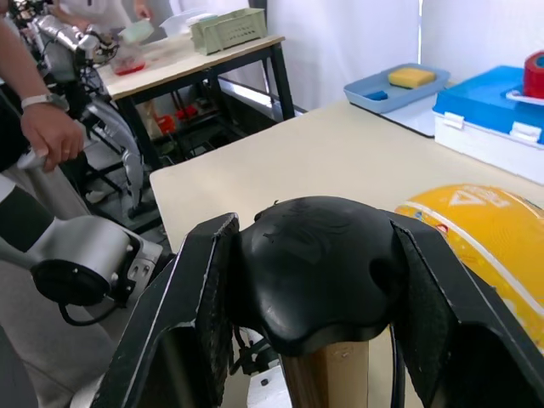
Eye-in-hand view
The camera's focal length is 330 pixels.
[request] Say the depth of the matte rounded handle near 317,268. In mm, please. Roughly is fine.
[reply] 71 mm from the camera.
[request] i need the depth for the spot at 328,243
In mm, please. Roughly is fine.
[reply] Roughly 74 mm.
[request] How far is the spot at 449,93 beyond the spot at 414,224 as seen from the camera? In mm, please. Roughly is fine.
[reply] The spot at 449,93 is farther by 493 mm.
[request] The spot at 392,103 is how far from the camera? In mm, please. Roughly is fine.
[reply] Estimated at 765 mm.
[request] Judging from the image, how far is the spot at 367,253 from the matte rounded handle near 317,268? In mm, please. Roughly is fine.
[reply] Best guess: 12 mm.
